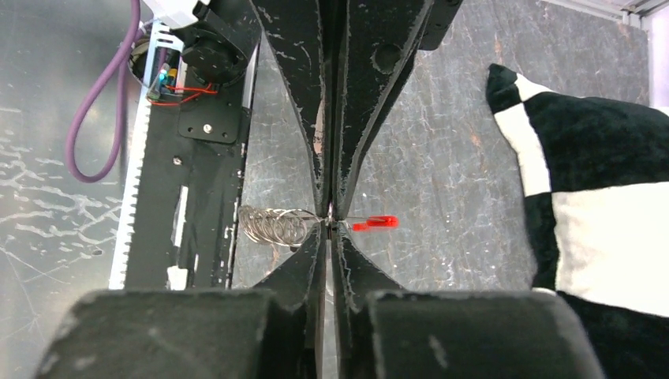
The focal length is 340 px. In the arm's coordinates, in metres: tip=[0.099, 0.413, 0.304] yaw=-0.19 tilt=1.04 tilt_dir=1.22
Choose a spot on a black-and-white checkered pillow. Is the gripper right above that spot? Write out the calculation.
Black-and-white checkered pillow: at (588, 142)
Spot straight below the gripper: (272, 234)
Offset right in the image: about 0.387 m
Offset up in the image: about 0.116 m
Image right, in the arm's axes = (cos(yaw), sin(yaw)) = (cos(-0.19), sin(-0.19)) = (0.982, -0.189)
Image up, in the arm's axes = (-sin(yaw), cos(yaw)) = (0.189, 0.982)
Move = offset right * image right + offset up * image up = 0.387 * (0.982, -0.189) + 0.116 * (0.189, 0.982) = (0.402, 0.041) m
New position = tip + move = (0.099, 0.413) + (0.402, 0.041) = (0.501, 0.454) m
Distance to move = sqrt(0.402^2 + 0.041^2) = 0.404 m
Lined up (within 0.02 m)? 0.404 >= 0.02, so no
